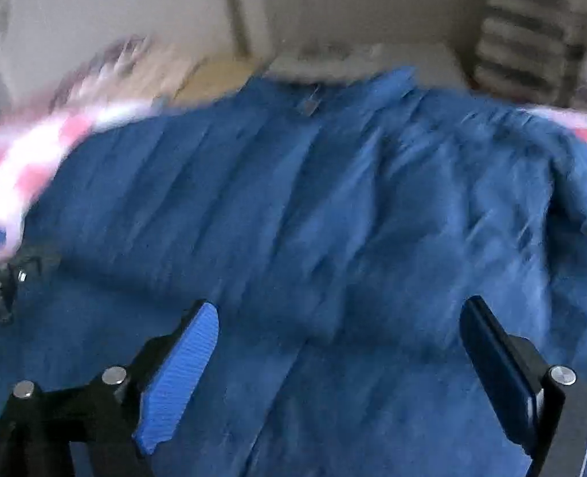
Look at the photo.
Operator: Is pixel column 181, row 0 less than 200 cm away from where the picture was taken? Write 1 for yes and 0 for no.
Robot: 1
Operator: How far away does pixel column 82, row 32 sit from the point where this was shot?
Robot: Approx. 106.4 cm
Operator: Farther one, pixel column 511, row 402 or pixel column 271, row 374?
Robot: Pixel column 271, row 374
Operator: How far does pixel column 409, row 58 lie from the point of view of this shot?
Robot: Approx. 77.3 cm
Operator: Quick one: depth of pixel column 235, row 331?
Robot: Approx. 18.2 cm
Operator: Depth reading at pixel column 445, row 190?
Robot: Approx. 16.8 cm
